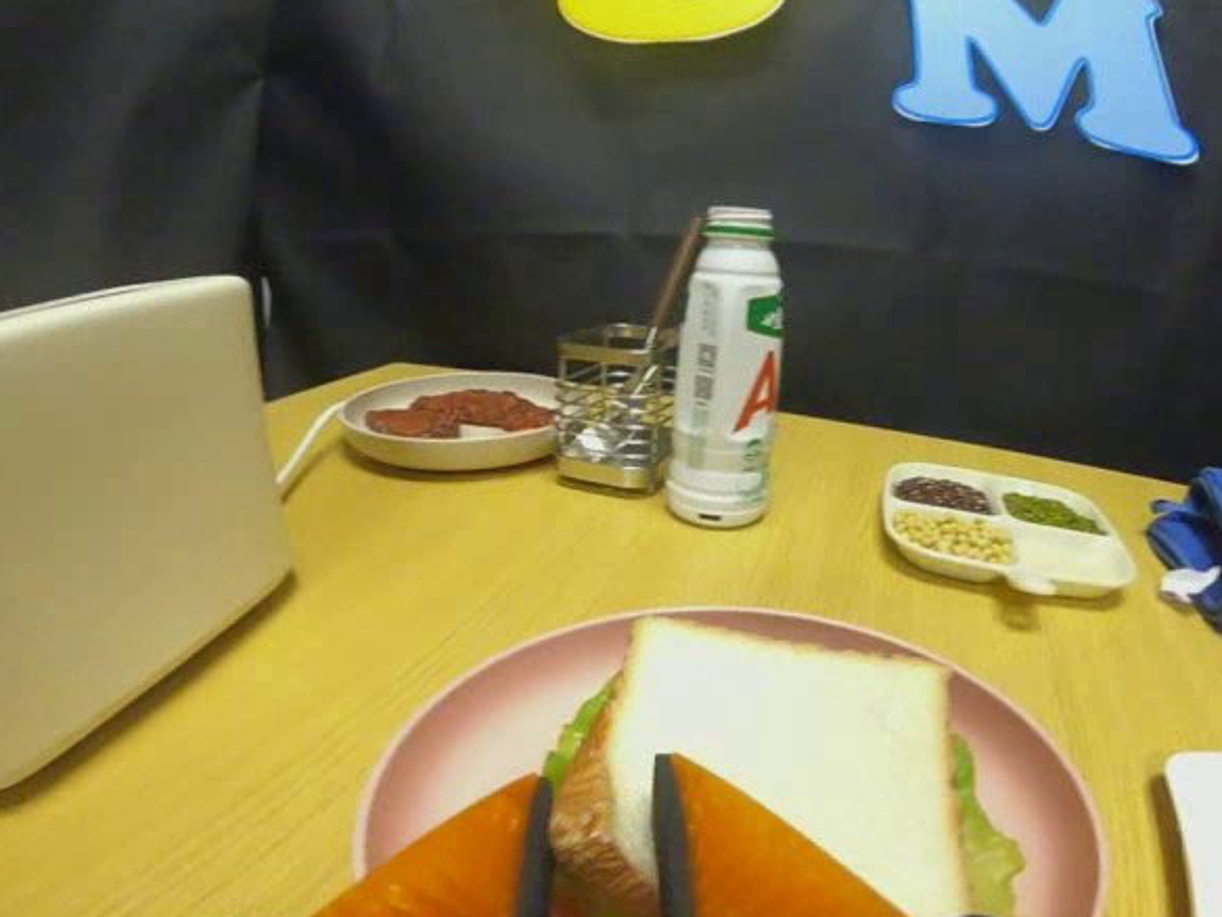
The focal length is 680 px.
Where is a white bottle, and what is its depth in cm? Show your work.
Location: (727, 375)
Edge pixels: (677, 362), (781, 372)
Apparent size = sqrt((781 - 677)^2 + (372 - 362)^2) = 104 px
Physical size: about 5.8 cm
Depth = focal length * physical size / apparent size = 680 * 5.8 / 104 = 37.9 cm
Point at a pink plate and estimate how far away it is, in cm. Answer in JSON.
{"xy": [444, 752], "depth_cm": 19.7}
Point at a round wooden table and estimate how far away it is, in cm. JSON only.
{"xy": [235, 773], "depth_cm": 19.4}
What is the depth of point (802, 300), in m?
0.63
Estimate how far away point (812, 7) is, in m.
0.49
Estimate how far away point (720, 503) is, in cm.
38.8
